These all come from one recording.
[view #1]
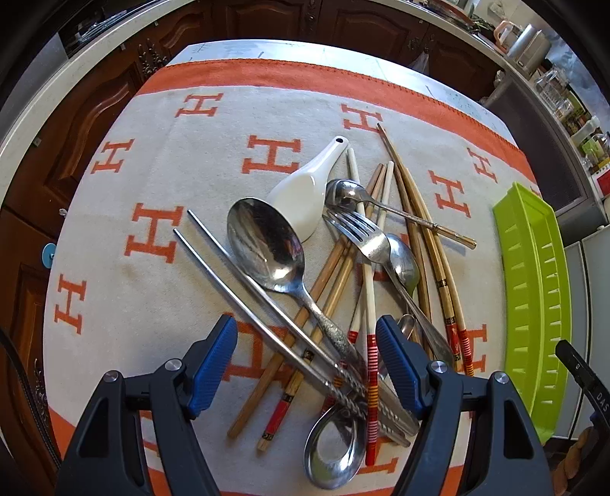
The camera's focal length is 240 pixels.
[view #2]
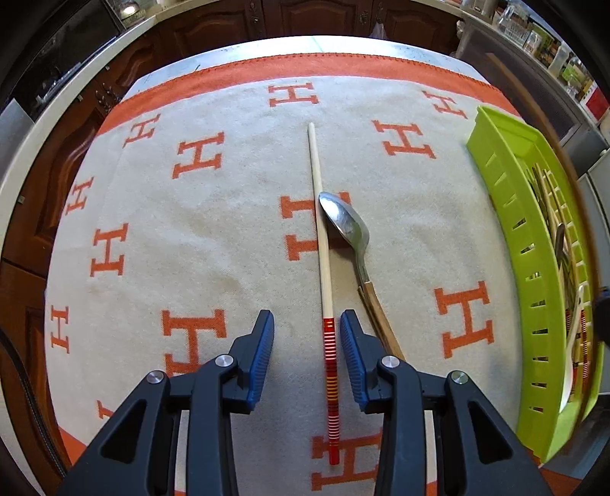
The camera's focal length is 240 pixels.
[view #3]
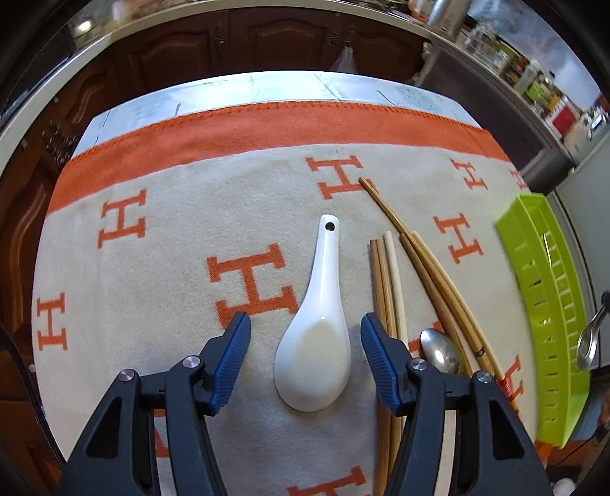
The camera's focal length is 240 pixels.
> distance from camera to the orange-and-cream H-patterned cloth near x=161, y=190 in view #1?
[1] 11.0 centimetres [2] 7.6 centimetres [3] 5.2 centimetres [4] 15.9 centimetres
4
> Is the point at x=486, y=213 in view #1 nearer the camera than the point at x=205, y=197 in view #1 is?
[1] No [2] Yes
1
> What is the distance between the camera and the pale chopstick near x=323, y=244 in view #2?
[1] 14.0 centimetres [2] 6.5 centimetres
1
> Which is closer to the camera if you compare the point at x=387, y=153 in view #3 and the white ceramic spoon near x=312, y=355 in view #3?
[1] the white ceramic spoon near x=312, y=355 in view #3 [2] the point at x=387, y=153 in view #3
1
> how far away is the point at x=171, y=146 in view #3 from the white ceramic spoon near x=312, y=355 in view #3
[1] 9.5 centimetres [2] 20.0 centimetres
2
